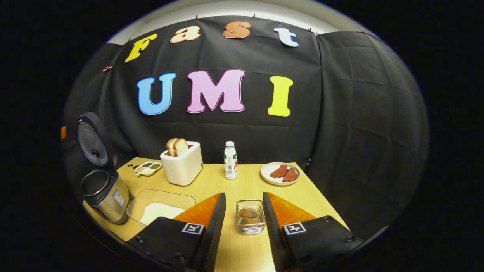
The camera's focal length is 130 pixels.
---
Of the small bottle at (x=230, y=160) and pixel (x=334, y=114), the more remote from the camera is pixel (x=334, y=114).
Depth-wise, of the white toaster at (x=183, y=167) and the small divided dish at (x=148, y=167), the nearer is the white toaster.
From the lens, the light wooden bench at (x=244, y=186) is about 522 millimeters away.
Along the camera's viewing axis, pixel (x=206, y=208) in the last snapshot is 96 millimeters out.
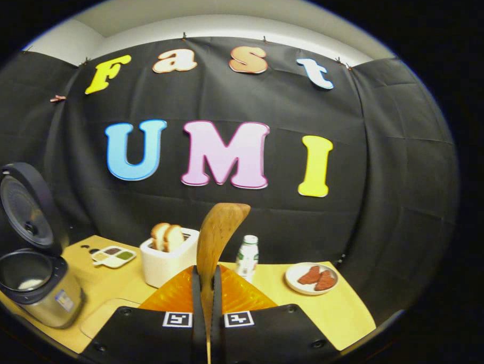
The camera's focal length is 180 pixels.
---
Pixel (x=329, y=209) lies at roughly 757 millimeters from the camera.
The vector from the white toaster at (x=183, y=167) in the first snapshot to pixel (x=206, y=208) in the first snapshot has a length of 443 millimeters.
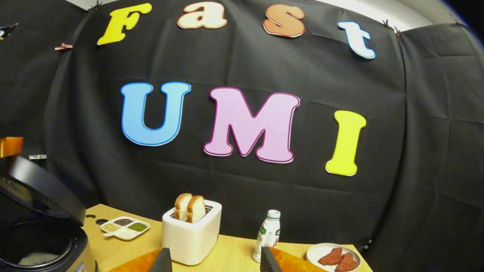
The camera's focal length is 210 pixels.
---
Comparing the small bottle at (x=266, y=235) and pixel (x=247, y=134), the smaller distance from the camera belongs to the small bottle at (x=266, y=235).
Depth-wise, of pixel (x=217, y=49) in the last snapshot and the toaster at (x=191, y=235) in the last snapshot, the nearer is the toaster at (x=191, y=235) in the last snapshot.
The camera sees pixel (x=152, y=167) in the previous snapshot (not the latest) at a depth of 661 millimeters.
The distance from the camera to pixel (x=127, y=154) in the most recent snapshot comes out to 786 millimeters.
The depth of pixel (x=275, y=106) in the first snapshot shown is 762 millimeters.
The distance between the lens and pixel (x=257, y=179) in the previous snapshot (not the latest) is 717 millimeters.
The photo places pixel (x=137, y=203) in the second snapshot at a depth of 659 millimeters.
